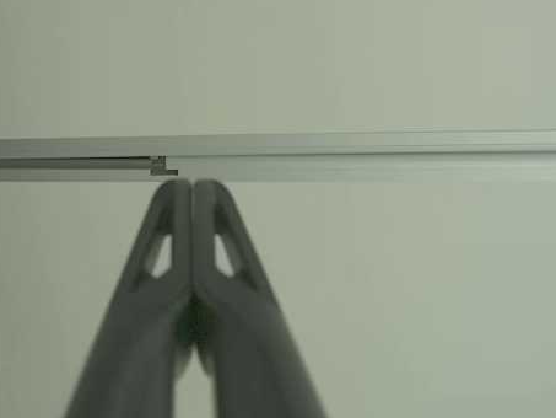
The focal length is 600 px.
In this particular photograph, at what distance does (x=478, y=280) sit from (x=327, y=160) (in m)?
0.266

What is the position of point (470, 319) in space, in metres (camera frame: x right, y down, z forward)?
(0.253, 0.143, 0.848)

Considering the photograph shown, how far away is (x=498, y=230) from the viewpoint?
78.7 centimetres

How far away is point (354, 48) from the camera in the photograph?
0.673 meters

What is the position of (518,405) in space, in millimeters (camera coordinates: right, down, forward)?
(341, 277, 928)

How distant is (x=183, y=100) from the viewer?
68.6 centimetres

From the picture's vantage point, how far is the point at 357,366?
34.34 inches

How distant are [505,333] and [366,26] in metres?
0.465

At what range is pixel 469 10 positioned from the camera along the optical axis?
66.4cm

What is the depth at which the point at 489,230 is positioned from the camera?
786 mm

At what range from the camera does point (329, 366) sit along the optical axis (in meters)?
0.866

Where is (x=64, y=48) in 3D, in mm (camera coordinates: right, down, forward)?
(-234, -177, 635)

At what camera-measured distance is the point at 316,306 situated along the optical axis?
32.30 inches

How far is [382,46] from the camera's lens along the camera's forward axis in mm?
676

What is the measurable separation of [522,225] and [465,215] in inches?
2.88

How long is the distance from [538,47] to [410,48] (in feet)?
0.463

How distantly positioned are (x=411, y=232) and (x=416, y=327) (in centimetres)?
14.7
